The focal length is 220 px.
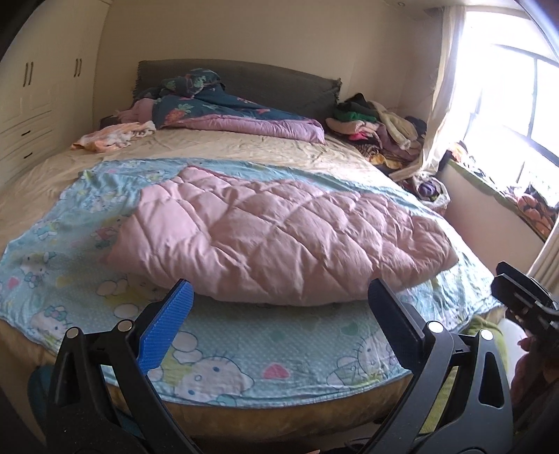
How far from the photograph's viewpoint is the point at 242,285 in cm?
21.8

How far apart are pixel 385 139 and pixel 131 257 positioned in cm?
199.9

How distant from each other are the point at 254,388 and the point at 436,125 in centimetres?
217.9

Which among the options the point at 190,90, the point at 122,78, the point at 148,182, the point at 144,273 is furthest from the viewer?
the point at 122,78

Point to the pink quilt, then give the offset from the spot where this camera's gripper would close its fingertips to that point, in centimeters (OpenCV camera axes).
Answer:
(279, 234), offset (0.1, -2.1, 12.8)

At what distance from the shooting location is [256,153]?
3.021ft

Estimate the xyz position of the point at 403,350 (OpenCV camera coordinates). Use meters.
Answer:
(0.050, 0.052, 0.065)

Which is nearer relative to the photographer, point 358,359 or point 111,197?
point 358,359

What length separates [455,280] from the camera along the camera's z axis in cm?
38.2

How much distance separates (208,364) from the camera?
195 mm

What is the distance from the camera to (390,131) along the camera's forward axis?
1.62 m

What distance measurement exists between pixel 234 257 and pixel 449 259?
1.154 feet

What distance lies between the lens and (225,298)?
0.22 meters

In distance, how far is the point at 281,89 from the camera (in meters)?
1.82

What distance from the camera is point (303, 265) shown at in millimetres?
240

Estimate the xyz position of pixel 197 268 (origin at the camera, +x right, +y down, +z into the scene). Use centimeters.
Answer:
(-8.4, 4.8, 20.5)

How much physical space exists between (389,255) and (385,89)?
9.012 ft

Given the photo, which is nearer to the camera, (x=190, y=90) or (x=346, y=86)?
(x=190, y=90)
